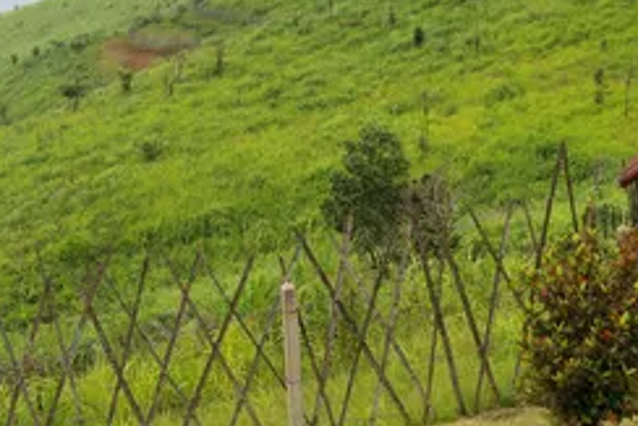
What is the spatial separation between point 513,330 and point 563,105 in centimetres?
1686

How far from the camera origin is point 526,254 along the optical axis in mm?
15511

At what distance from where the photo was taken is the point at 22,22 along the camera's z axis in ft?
246

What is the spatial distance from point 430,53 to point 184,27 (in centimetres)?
1931

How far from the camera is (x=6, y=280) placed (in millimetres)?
25081

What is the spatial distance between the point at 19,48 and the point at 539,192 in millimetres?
51312

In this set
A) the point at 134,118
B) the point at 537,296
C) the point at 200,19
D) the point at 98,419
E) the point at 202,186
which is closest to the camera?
the point at 537,296

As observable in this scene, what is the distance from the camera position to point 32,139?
115 ft

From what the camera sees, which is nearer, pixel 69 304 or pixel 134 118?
pixel 69 304

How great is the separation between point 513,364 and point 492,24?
2716cm

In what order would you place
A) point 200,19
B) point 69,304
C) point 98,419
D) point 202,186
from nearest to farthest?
point 98,419
point 69,304
point 202,186
point 200,19

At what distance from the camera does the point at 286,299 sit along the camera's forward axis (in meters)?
9.80

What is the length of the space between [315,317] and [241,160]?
14628 millimetres

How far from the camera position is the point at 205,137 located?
31318 mm

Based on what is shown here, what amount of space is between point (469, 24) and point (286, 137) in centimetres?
1075

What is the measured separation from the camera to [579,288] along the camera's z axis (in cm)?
900

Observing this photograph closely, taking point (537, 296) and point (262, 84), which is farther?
point (262, 84)

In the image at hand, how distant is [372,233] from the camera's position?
17139mm

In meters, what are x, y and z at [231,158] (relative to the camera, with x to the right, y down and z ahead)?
(-2.16, -1.36, 28.81)

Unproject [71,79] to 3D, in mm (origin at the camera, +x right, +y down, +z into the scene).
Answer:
(-9937, -5375, 46956)

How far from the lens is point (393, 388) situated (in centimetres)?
1078

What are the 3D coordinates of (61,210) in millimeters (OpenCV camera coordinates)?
(-6226, -75, 28384)
